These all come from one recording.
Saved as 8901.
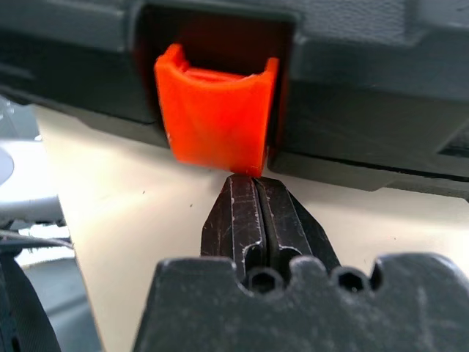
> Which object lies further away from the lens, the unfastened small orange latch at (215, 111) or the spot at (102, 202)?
the spot at (102, 202)
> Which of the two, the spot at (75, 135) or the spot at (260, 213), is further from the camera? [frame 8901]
the spot at (75, 135)
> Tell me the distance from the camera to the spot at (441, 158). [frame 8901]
around 6.6 cm
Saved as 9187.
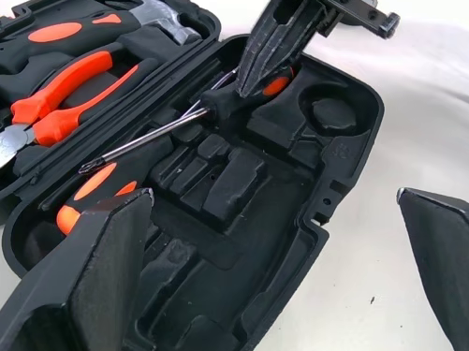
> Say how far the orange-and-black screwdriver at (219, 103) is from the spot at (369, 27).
around 10.3 cm
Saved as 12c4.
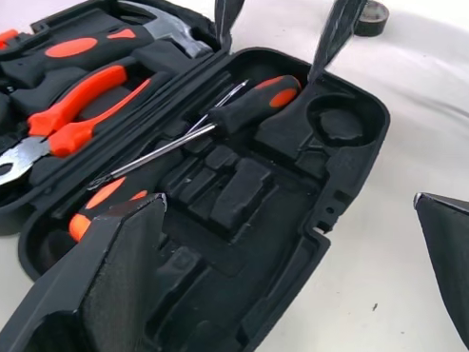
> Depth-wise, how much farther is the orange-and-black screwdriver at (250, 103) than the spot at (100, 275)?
around 21.0 cm
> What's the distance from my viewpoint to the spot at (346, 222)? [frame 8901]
around 10.0 cm
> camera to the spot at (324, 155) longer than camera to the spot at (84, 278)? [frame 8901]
no
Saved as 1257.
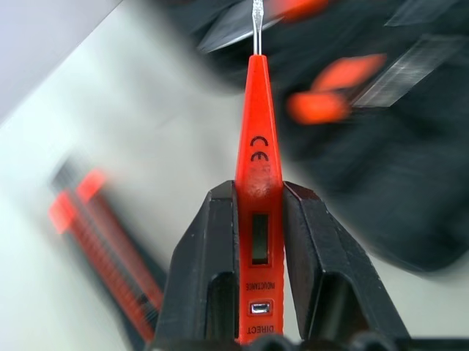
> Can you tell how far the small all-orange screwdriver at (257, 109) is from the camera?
around 9.3 cm
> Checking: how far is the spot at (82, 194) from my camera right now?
around 18.4 cm
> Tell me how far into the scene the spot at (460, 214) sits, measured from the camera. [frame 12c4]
around 7.8 cm
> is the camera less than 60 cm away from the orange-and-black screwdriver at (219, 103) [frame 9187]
yes
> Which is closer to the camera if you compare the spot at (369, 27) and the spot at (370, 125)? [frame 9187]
the spot at (369, 27)
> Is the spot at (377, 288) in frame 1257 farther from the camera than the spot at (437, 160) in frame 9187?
no
